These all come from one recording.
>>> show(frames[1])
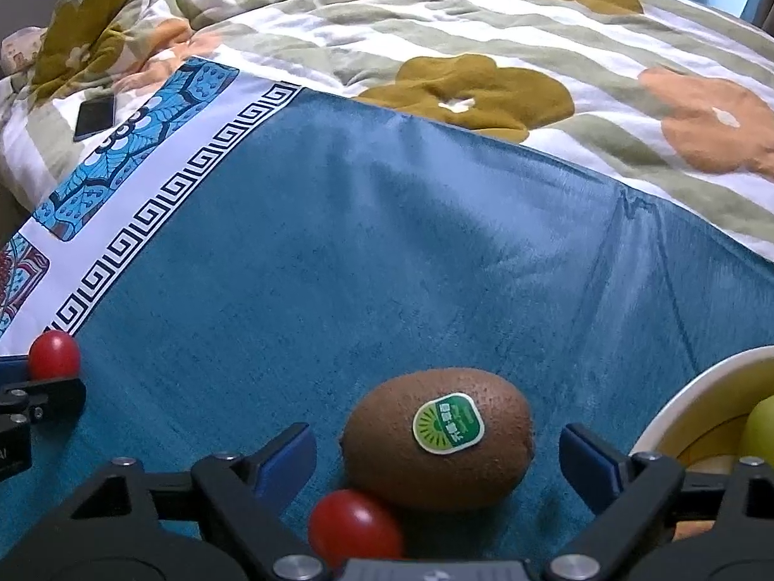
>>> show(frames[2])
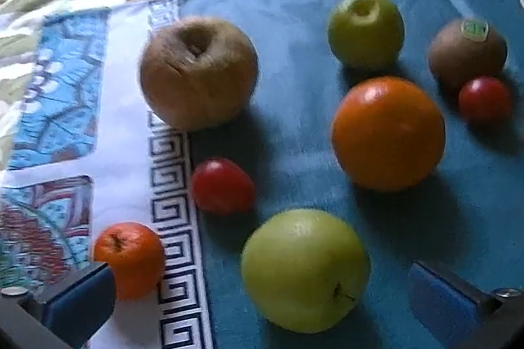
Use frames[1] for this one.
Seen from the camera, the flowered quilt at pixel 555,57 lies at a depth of 0.624 metres.
